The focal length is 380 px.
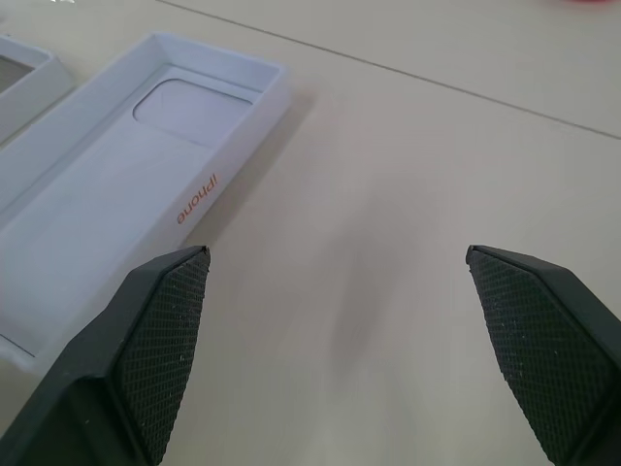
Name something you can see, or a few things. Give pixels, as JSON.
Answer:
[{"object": "lid", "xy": [116, 193]}]

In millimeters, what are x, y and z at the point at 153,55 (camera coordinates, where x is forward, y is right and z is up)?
(269, -107, 125)

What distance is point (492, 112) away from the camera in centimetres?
23.5

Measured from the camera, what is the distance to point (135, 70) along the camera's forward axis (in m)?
0.261

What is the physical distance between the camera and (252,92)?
0.829 ft

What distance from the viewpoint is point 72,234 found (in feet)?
0.664

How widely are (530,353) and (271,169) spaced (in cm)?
16.9

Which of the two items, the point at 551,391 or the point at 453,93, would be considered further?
the point at 453,93

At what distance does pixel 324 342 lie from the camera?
6.38 inches

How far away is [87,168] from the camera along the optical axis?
9.08 inches

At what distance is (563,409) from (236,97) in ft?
0.797

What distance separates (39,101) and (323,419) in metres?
0.279

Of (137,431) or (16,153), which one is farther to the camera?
(16,153)

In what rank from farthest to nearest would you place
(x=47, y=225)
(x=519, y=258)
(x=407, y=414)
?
(x=47, y=225) > (x=407, y=414) > (x=519, y=258)

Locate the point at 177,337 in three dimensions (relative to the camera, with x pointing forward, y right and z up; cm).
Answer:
(7.6, -2.6, -2.1)

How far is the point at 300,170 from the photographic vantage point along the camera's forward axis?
0.218 meters

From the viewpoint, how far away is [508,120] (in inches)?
9.07

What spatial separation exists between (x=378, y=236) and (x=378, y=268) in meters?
0.018
